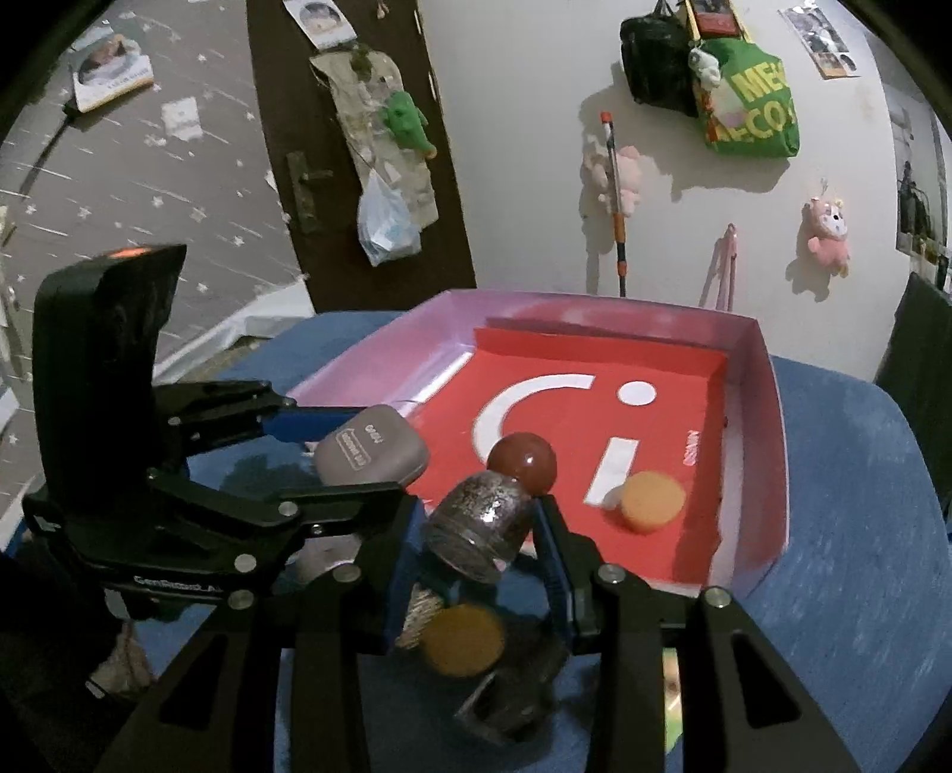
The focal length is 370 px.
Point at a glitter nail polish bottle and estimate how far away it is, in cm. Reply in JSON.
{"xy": [482, 524], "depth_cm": 10.6}
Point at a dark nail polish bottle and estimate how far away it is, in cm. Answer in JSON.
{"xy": [511, 701], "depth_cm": 11.3}
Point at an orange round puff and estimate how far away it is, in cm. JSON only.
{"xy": [652, 500], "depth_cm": 18.1}
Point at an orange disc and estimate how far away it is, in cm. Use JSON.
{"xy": [461, 639], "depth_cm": 14.4}
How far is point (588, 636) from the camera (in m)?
0.063
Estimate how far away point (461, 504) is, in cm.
11.2
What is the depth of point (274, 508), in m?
0.106
